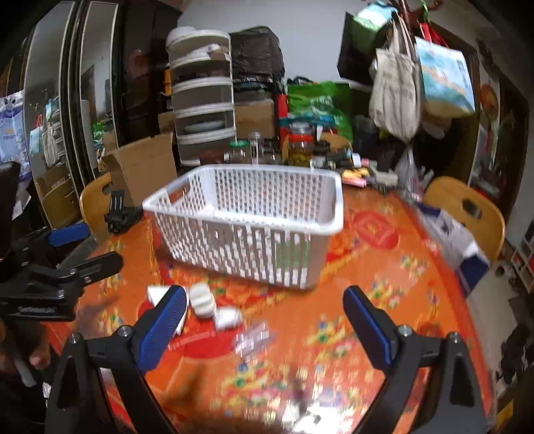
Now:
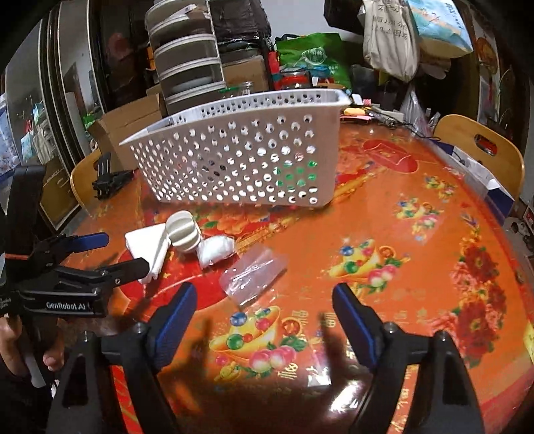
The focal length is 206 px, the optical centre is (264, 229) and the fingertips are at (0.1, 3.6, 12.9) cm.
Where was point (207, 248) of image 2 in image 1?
[221, 318]
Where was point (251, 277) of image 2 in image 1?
[253, 341]
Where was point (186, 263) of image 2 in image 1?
[202, 322]
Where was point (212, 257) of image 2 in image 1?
[225, 326]
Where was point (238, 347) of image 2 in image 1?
[242, 386]
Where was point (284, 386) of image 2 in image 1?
[271, 412]
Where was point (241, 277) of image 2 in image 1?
[245, 340]
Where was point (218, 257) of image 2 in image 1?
[230, 326]
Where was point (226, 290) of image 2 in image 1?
[235, 349]
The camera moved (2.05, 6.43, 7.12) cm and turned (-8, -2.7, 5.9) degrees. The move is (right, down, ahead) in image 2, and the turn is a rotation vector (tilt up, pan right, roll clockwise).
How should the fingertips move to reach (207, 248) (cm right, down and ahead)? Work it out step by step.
Match in image 1: (221, 318)
Lens distortion: too large to triangulate
Depth ≈ 18.6 cm
Right of the camera ≈ -5.4 cm
Down from the camera ≈ 1.8 cm
From the fingertips = (right, down, depth) − fingertips = (-5.4, 1.8, 18.6) − (0.1, 3.6, 12.9) = (-5.5, -1.8, 5.7) cm
Between the fingers? no
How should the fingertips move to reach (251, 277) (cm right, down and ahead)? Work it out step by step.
Match in image 1: (253, 341)
Lens distortion: too large to triangulate
Depth ≈ 16.8 cm
Right of the camera = (x − centre x) × depth ÷ focal length = (251 − 264) × 16.8 ÷ 206 = -1.1 cm
Down from the camera = (y − centre y) × depth ÷ focal length = (277 − 229) × 16.8 ÷ 206 = 3.9 cm
From the fingertips = (right, down, depth) − fingertips = (-1.1, 3.9, 16.8) − (0.1, 3.6, 12.9) = (-1.2, 0.3, 3.9) cm
Between the fingers? no
